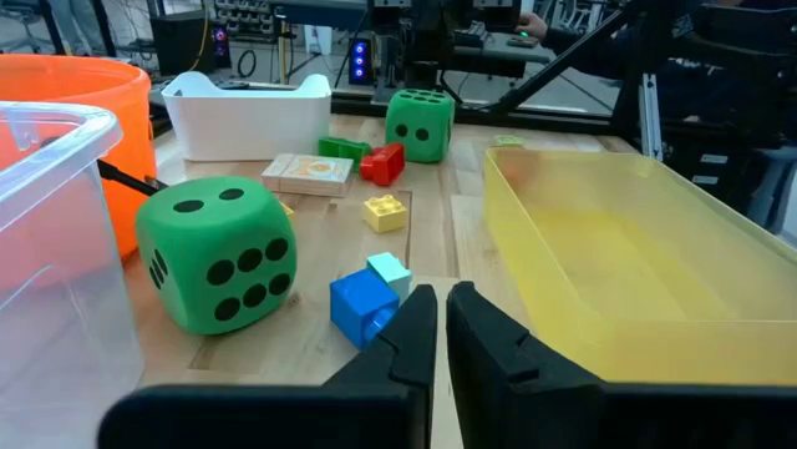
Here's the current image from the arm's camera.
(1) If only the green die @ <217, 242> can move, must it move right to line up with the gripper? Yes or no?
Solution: Yes.
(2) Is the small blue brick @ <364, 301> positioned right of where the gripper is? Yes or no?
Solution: No.
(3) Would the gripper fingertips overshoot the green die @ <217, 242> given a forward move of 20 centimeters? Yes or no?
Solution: Yes.
